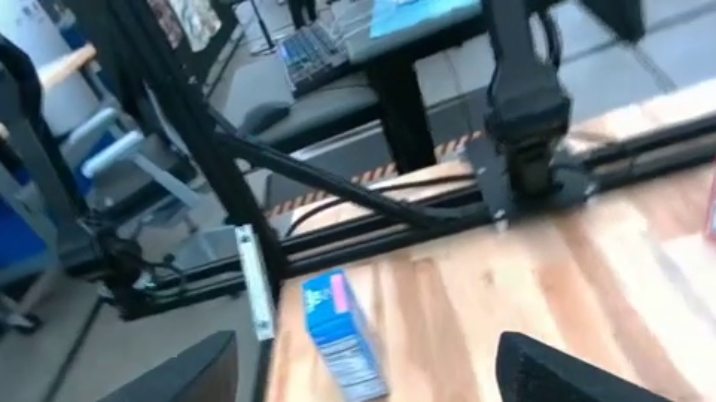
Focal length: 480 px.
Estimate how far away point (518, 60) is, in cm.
51.4
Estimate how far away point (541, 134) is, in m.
0.542
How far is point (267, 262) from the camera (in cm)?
68.5
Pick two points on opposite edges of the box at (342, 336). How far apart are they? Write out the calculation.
Physical span ≈ 13.8 cm
Edges: (314, 277), (372, 398)
Span in pixels = √((372 − 314)² + (398 − 277)²) = 134 px
